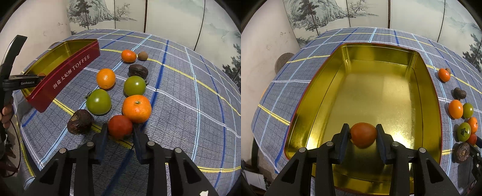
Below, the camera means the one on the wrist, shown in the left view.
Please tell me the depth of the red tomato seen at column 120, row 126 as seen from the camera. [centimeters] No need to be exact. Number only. 10
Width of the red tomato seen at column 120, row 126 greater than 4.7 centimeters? no
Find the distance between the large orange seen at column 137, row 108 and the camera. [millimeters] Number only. 112
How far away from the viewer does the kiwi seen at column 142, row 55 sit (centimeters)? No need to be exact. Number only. 21
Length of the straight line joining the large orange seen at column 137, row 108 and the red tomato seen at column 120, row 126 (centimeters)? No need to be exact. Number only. 3
